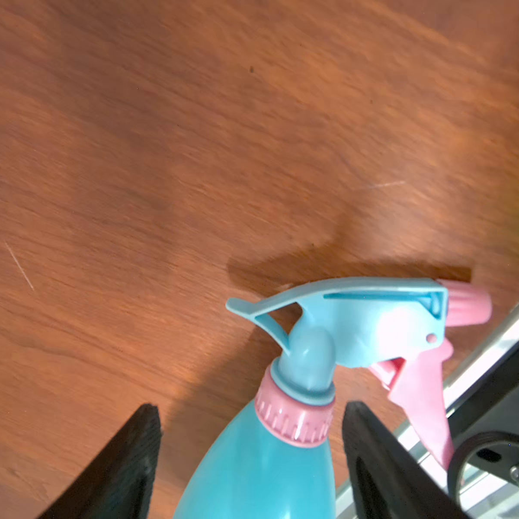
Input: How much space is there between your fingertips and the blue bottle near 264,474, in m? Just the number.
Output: 0.028
